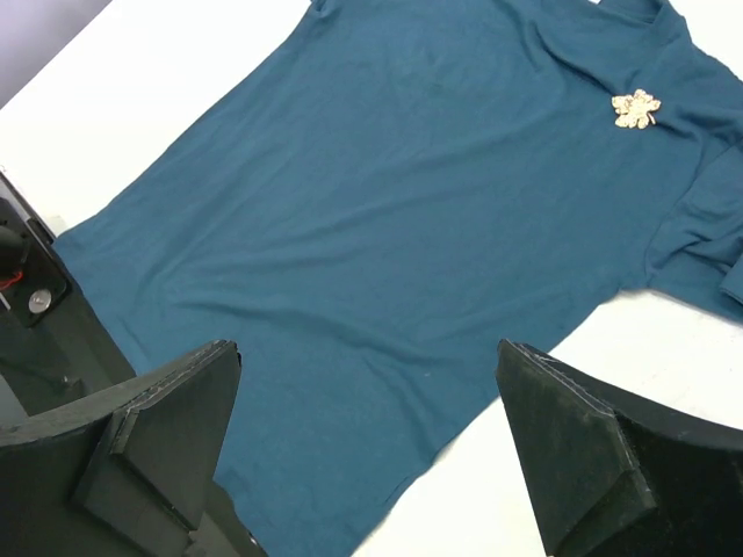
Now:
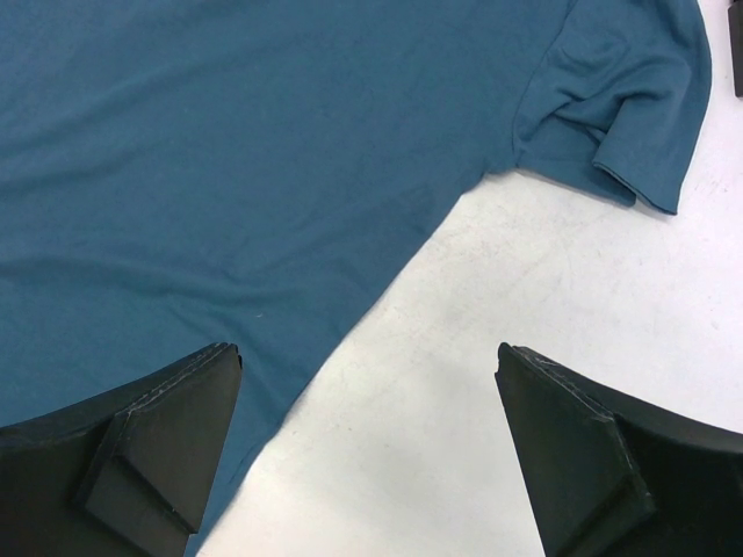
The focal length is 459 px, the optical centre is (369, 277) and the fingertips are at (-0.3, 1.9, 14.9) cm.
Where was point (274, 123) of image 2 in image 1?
[457, 240]
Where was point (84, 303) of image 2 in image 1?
[308, 345]
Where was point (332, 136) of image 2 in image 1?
[498, 251]
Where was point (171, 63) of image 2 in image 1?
[393, 196]
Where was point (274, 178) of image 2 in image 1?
[452, 276]
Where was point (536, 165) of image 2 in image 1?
[666, 287]
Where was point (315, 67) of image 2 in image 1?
[491, 205]
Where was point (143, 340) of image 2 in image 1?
[341, 378]
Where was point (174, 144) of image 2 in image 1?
[387, 247]
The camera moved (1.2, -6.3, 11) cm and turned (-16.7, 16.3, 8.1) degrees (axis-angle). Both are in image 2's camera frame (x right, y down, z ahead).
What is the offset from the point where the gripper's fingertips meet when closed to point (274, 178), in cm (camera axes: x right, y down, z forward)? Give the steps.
Match in image 1: (452, 276)
Lens distortion: small
Without the rotation = (452, 276) rotated by (16.7, -16.3, -8.1) degrees = (310, 136)
Parallax in y = 136 - 178 = -42 px
Pixels from centre = 136 - 277 = -141 px
Depth = (focal length × move down - pixels from centre × move ahead) / parallax = (459 × (-6.3) - (-141) × 11) / (-42) = (-2891.7 - (-1551)) / (-42) = -1340.7 / (-42) = 31.9 cm
Right of the camera = (x - centre x) × depth / focal length = (274 - 369) × 31.9 / 459 = -6.6 cm
Down from the camera = (y - centre y) × depth / focal length = (178 - 277) × 31.9 / 459 = -6.9 cm
From the fingertips = (right, down, depth) - fingertips = (-6.6, -6.9, 31.9) - (-0.3, 1.9, 14.9) = (-6.3, -8.8, 17.0) cm
Would closing now pinch that exact spot? no
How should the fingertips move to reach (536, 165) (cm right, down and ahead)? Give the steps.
Match in image 1: (666, 287)
Lens distortion: small
Without the rotation = (666, 287) rotated by (16.7, -16.3, -8.1) degrees = (504, 127)
Parallax in y = 127 - 165 = -38 px
Pixels from centre = 127 - 277 = -150 px
Depth = (focal length × move down - pixels from centre × move ahead) / parallax = (459 × (-6.3) - (-150) × 11) / (-38) = (-2891.7 - (-1650)) / (-38) = -1241.7 / (-38) = 32.7 cm
Right of the camera = (x - centre x) × depth / focal length = (536 - 369) × 32.7 / 459 = 11.9 cm
Down from the camera = (y - centre y) × depth / focal length = (165 - 277) × 32.7 / 459 = -8.0 cm
From the fingertips = (right, down, depth) - fingertips = (11.9, -8.0, 32.7) - (-0.3, 1.9, 14.9) = (12.2, -9.9, 17.8) cm
Would closing now pinch that exact spot? no
